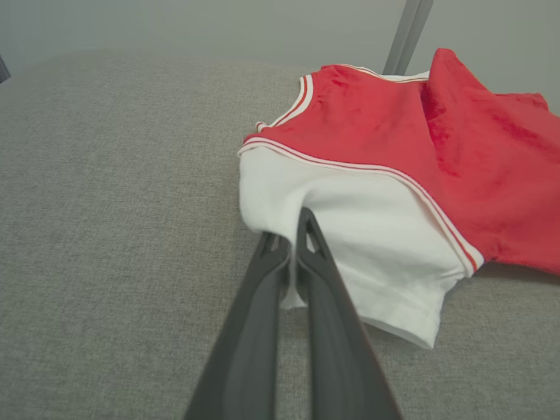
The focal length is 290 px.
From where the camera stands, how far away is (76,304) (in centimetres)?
14.5

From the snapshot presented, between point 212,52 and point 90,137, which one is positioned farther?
point 212,52

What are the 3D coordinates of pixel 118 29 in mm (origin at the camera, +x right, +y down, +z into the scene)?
(-356, -397, 603)

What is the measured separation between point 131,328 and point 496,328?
19.7cm

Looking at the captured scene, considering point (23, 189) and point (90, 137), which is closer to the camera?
point (23, 189)

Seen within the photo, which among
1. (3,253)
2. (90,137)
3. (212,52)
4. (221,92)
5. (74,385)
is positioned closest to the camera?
(74,385)

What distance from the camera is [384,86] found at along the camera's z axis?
307 millimetres

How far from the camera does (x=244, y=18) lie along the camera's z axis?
1.939 ft

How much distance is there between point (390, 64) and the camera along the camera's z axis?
0.662m

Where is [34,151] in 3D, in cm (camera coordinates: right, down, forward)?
(-18.5, -4.4, 20.9)

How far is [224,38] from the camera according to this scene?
24.39 inches

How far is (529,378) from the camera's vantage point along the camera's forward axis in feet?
0.477

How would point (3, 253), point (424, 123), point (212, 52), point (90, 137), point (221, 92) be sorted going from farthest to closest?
point (212, 52)
point (221, 92)
point (424, 123)
point (90, 137)
point (3, 253)

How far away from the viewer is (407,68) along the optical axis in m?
0.679

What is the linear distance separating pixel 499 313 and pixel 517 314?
11 mm

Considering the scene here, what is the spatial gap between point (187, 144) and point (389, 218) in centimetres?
16.6

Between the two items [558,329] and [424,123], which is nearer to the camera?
[558,329]

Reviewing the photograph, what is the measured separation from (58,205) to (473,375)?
25.9 cm

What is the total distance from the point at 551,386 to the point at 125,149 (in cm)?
30.7

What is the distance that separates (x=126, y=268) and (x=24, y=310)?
50mm

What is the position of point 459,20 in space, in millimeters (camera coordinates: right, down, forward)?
(403, -424, 601)

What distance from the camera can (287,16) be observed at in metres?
0.586

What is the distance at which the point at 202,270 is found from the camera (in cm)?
16.2
